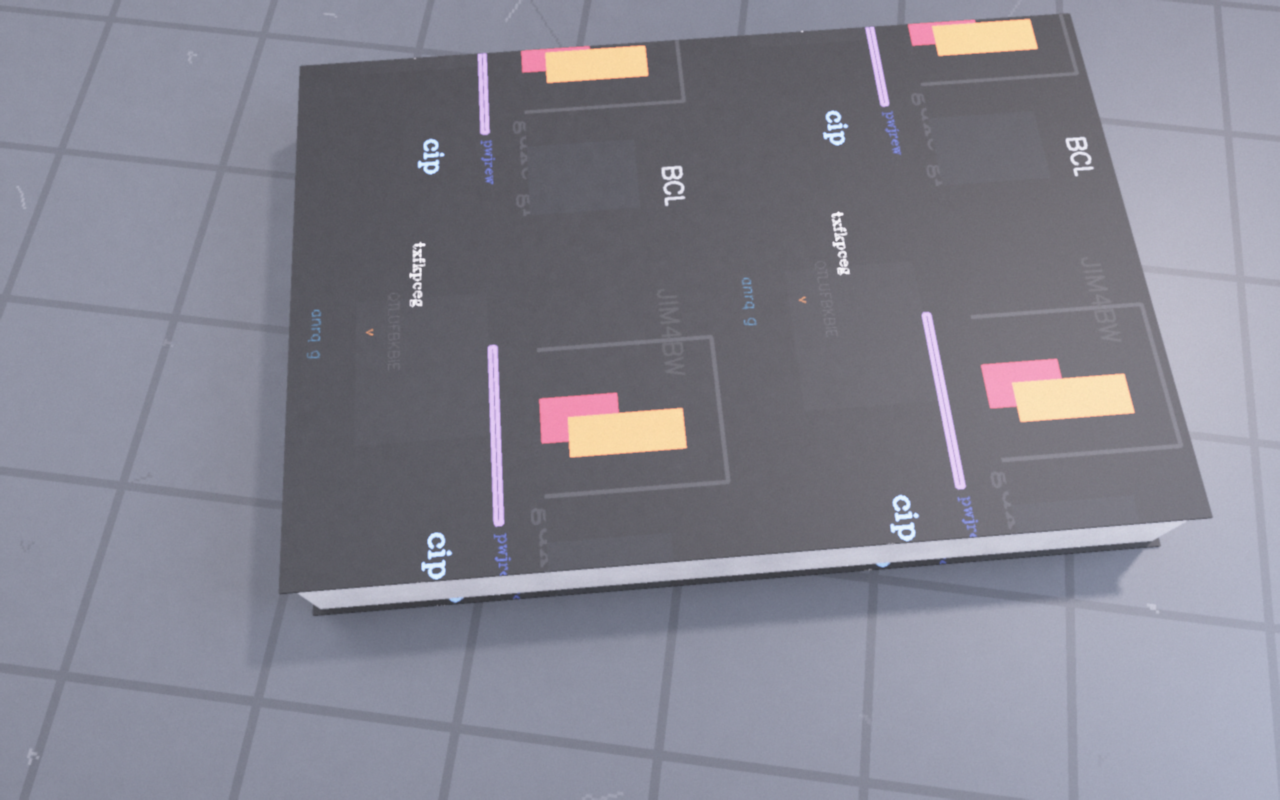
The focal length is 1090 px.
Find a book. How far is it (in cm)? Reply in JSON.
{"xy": [715, 318], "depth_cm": 27.9}
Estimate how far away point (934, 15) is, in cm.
35.0
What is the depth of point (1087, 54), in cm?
34.4
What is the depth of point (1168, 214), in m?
0.323
